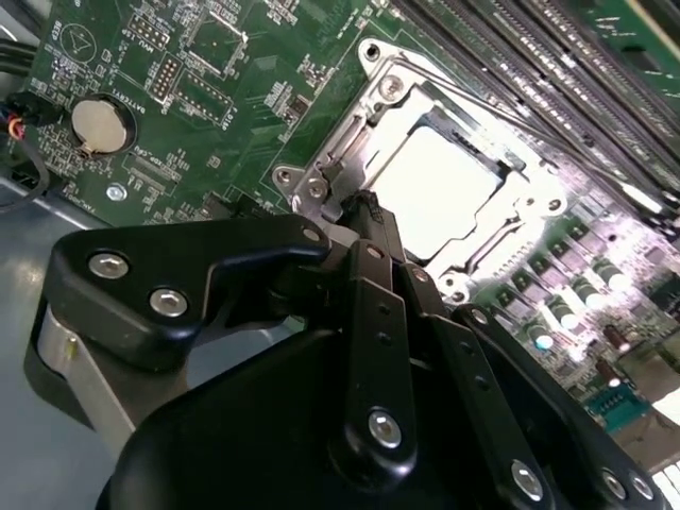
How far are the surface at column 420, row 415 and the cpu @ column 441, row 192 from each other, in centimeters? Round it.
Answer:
10 cm
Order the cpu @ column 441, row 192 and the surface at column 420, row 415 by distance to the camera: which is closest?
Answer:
the surface at column 420, row 415
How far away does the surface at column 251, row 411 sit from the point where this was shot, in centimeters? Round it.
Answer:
7 cm
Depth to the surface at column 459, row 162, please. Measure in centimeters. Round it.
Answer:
16 cm
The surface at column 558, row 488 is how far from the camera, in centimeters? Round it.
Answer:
8 cm
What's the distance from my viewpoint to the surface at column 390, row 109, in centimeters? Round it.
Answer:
15 cm
